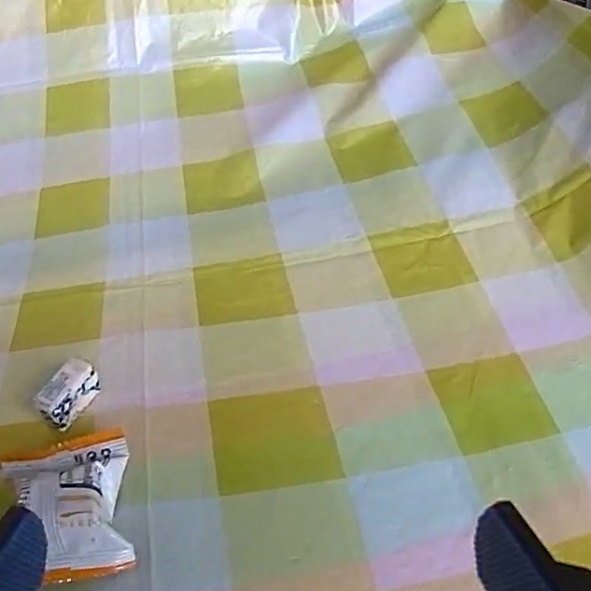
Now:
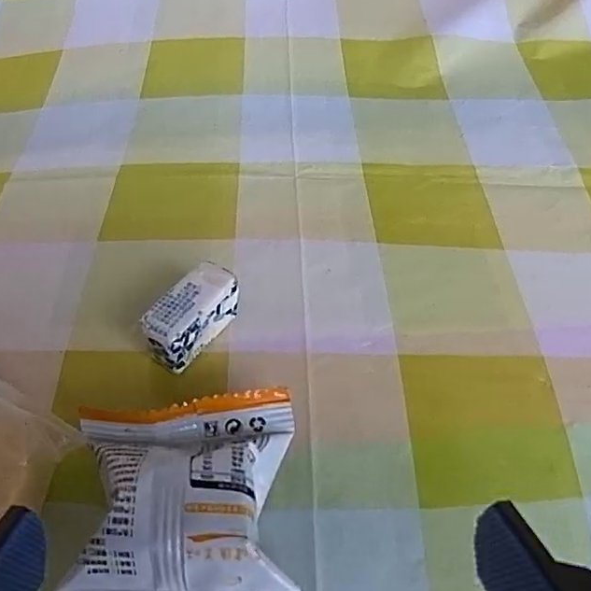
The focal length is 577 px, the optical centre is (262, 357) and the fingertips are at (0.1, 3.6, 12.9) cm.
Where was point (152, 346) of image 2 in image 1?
[44, 415]
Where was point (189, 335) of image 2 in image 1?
[65, 405]
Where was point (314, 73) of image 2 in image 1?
[161, 198]
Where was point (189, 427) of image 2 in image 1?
[65, 459]
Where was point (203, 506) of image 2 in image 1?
[65, 497]
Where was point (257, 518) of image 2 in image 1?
[111, 510]
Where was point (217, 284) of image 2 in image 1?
[80, 370]
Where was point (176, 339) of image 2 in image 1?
[56, 408]
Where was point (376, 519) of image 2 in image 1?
[190, 504]
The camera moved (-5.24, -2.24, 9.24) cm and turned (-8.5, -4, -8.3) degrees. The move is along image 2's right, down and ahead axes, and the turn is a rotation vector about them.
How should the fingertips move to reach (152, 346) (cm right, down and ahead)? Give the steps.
Match in image 1: (44, 415)
Lens distortion: too large to triangulate
Depth ≈ 17.8 cm
Right of the camera = (x - centre x) * depth / focal length = (152 - 262) * 17.8 / 577 = -3.4 cm
Down from the camera = (y - centre y) * depth / focal length = (346 - 357) * 17.8 / 577 = -0.3 cm
Offset = (right, down, depth) - fingertips = (-3.4, -0.3, 17.8) - (0.1, 3.6, 12.9) = (-3.5, -3.9, 4.9) cm
Between the fingers? no
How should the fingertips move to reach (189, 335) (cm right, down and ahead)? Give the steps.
Match in image 1: (65, 405)
Lens distortion: too large to triangulate
Depth ≈ 17.7 cm
Right of the camera = (x - centre x) * depth / focal length = (189 - 262) * 17.7 / 577 = -2.2 cm
Down from the camera = (y - centre y) * depth / focal length = (335 - 357) * 17.7 / 577 = -0.7 cm
Offset = (right, down, depth) - fingertips = (-2.2, -0.7, 17.7) - (0.1, 3.6, 12.9) = (-2.3, -4.3, 4.8) cm
Between the fingers? no
